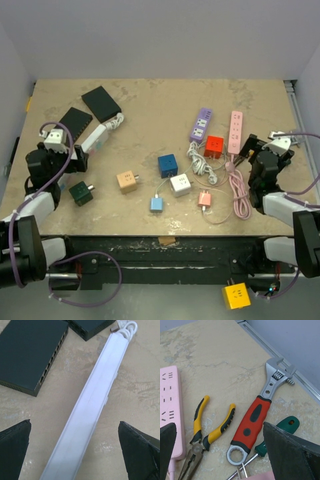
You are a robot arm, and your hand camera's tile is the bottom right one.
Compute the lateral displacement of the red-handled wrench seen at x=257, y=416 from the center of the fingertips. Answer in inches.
right by 2.5 inches
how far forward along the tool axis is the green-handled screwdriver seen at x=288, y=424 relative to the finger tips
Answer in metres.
0.046 metres
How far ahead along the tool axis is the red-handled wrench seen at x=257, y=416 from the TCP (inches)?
2.8 inches
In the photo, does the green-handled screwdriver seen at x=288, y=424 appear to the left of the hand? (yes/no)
no
